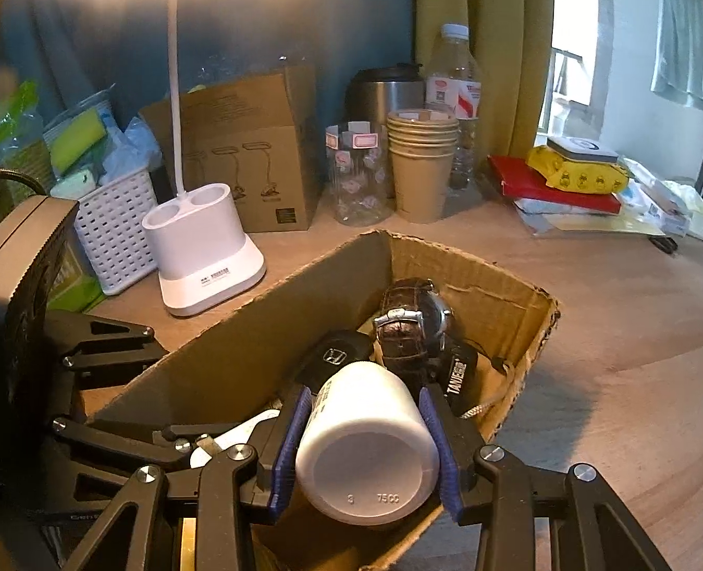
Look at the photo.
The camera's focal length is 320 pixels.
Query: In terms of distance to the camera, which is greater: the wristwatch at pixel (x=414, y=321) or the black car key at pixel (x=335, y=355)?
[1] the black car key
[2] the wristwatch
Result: [1] the black car key
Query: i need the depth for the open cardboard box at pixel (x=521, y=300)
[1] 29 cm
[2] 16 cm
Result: [2] 16 cm
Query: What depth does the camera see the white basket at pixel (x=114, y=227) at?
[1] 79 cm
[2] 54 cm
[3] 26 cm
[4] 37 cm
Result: [3] 26 cm
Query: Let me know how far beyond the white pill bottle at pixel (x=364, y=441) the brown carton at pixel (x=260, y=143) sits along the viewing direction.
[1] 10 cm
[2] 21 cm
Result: [2] 21 cm
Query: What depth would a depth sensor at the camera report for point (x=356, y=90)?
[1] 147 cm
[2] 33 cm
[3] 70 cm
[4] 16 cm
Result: [2] 33 cm
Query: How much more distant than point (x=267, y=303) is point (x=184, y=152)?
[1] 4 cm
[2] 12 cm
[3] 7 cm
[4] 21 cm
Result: [2] 12 cm
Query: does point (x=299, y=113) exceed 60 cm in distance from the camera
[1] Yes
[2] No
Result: [2] No
